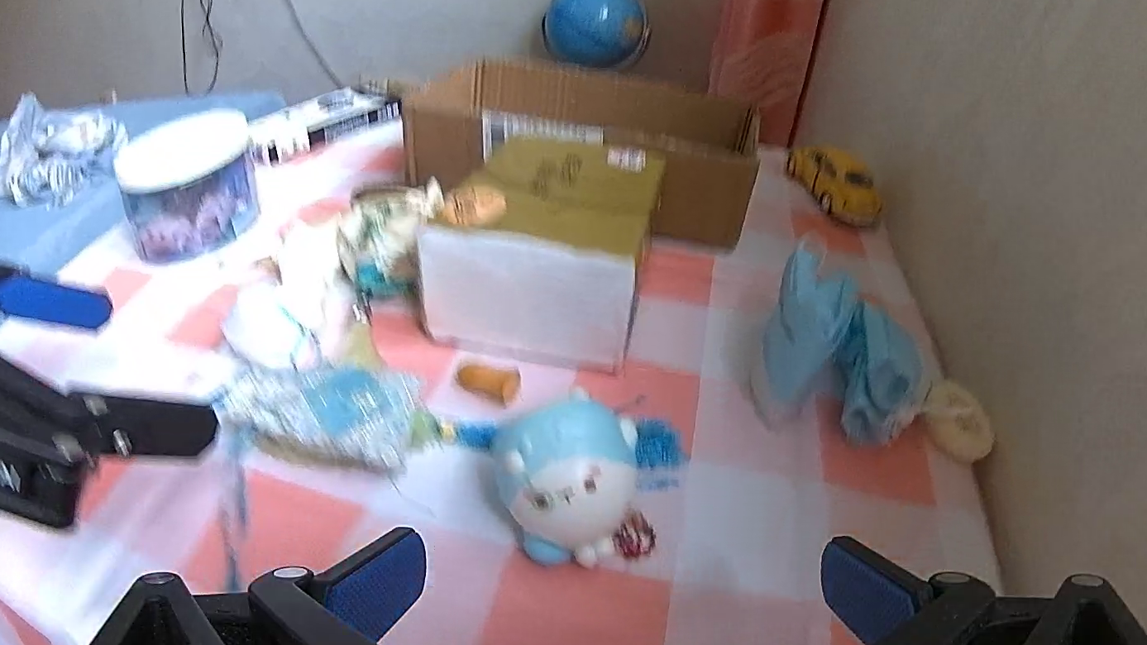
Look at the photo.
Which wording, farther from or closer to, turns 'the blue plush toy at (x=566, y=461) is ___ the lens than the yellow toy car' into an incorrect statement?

farther from

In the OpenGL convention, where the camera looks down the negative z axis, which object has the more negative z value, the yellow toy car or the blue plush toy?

the yellow toy car

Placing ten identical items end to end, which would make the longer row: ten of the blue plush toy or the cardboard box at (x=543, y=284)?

the cardboard box

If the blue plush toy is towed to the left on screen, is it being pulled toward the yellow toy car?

no

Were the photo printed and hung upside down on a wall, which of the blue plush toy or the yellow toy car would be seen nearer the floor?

the yellow toy car

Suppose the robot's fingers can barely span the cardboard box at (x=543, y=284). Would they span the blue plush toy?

yes

